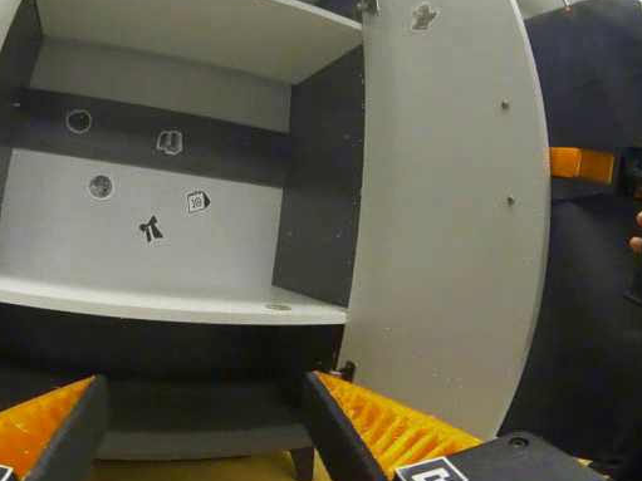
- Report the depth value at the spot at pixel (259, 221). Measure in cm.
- I'd say 68.1 centimetres.
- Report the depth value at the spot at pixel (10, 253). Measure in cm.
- I'd say 47.4 centimetres.
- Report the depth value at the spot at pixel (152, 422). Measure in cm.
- I'd say 44.4 centimetres.
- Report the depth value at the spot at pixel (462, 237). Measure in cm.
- I'd say 35.7 centimetres.
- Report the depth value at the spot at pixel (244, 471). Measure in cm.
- I'd say 55.0 centimetres.
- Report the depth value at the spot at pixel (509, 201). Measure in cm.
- I'd say 31.6 centimetres.
